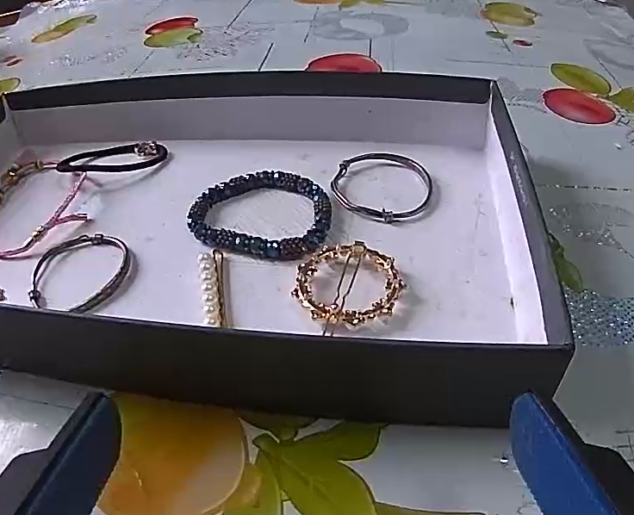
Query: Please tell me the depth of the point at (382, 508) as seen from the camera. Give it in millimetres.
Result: approx. 136mm
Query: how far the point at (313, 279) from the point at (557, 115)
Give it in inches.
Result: approx. 8.1in
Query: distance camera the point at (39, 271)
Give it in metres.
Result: approx. 0.212m
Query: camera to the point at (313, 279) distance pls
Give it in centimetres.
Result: approx. 20.0cm
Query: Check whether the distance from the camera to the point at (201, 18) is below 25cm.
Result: nope
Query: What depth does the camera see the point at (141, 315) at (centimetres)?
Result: approx. 19.1cm
